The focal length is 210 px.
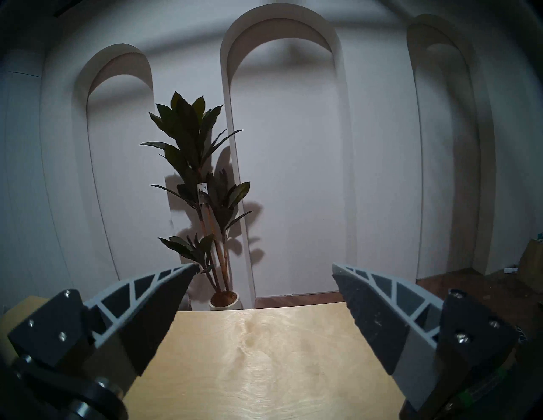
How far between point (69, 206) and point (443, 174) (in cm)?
310.6

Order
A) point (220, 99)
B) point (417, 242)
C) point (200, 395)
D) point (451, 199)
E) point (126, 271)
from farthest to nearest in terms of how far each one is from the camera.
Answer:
point (126, 271)
point (451, 199)
point (417, 242)
point (220, 99)
point (200, 395)

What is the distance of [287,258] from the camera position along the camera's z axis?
5.488 ft

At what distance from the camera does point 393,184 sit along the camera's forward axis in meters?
1.334

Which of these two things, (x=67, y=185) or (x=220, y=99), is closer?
(x=220, y=99)

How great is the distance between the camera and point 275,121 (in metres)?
1.480

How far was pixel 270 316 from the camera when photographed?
1.493ft

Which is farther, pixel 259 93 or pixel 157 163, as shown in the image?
pixel 157 163

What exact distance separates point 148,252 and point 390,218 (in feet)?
6.409

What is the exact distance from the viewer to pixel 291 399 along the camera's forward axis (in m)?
0.263

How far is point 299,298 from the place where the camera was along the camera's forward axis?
1.676 m

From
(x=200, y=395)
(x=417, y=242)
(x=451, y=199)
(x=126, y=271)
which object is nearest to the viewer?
(x=200, y=395)

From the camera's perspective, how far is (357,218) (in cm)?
139.1

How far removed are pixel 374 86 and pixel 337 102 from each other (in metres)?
0.277

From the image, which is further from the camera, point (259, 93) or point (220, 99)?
point (259, 93)

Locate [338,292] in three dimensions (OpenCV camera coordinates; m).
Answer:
(0.602, 0.708, 1.681)

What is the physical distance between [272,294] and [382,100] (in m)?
1.683

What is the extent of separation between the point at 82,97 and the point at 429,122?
286.1cm

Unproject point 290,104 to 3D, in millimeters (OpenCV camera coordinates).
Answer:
(171, -751, 1451)

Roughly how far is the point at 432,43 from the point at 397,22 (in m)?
0.498

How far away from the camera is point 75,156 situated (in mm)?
1403

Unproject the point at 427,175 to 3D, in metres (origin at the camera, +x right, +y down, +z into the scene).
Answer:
(1.283, -0.264, 1.499)

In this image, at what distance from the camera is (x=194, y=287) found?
155.9 centimetres
